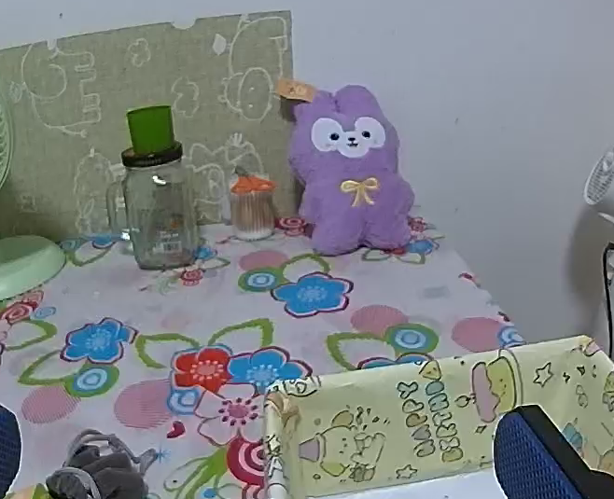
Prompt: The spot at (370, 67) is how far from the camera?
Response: approximately 75.1 cm

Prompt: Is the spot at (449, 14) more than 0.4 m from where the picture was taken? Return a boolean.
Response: true

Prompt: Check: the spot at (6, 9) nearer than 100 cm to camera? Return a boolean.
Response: true

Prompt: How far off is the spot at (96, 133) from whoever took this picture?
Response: approximately 74.2 cm

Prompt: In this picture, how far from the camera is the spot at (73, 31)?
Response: approximately 68.2 cm

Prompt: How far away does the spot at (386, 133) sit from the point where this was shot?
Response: approximately 70.9 cm

